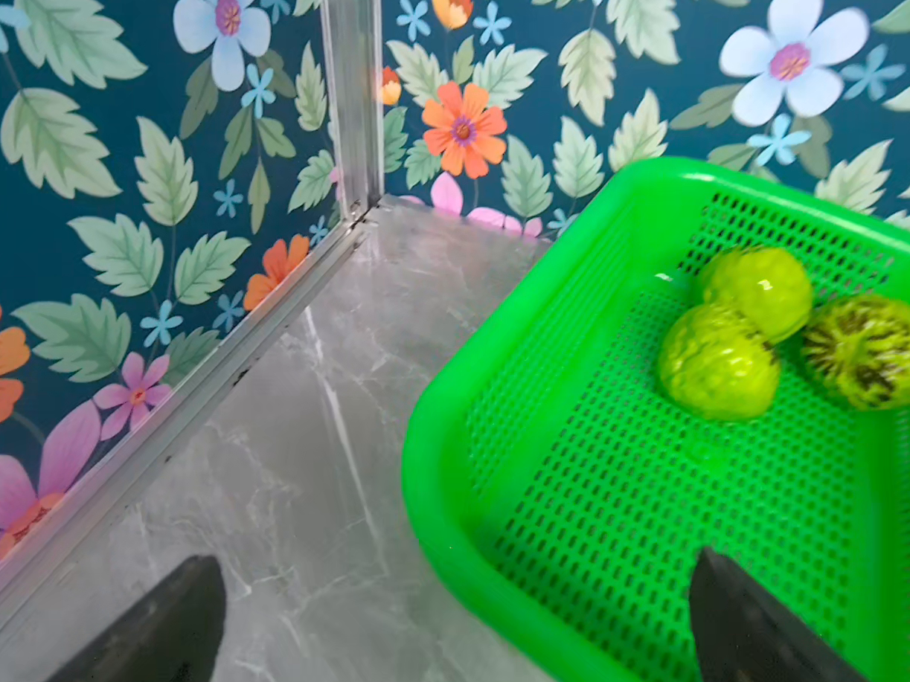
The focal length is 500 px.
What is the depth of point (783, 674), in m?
0.071
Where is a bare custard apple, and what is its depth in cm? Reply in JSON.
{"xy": [721, 367], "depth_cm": 30.1}
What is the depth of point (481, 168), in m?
0.508
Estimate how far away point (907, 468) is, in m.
0.305
